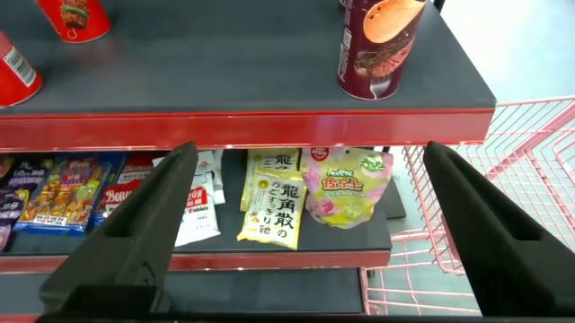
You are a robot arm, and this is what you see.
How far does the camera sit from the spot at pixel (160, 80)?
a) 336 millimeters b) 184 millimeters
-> a) 336 millimeters
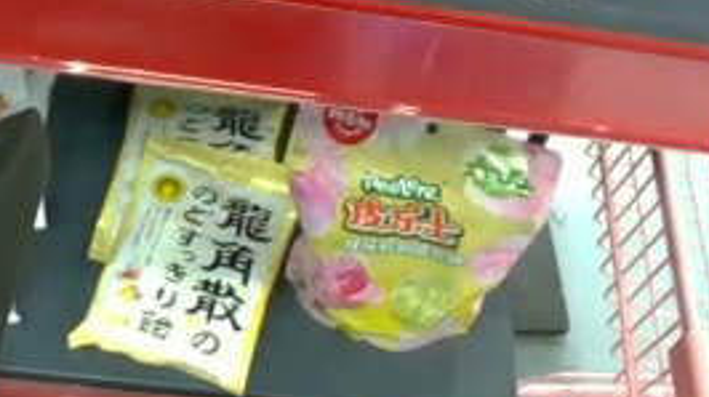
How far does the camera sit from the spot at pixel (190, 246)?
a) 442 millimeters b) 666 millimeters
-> b) 666 millimeters
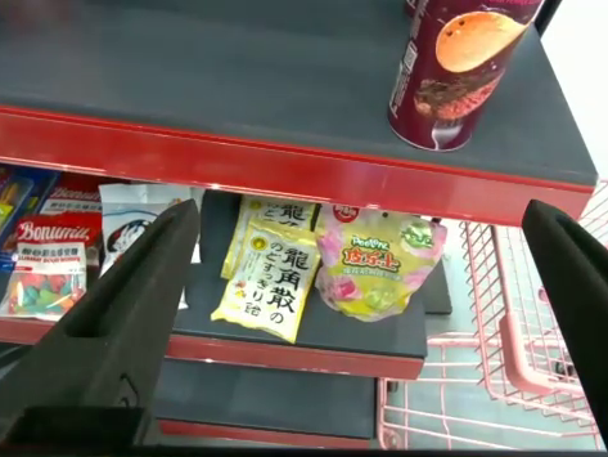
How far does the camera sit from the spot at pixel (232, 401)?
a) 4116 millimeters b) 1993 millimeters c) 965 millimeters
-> c) 965 millimeters
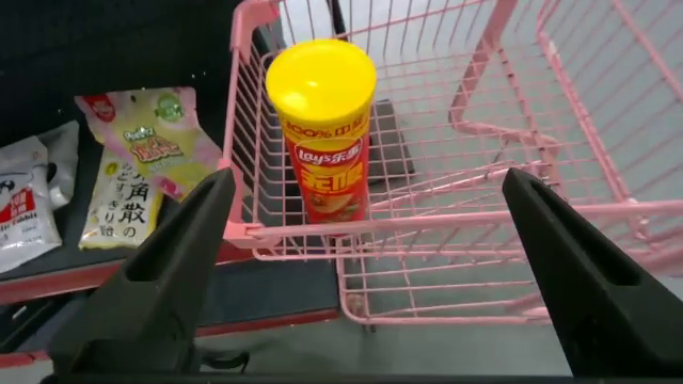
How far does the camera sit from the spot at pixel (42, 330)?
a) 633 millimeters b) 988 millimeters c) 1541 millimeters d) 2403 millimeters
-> b) 988 millimeters
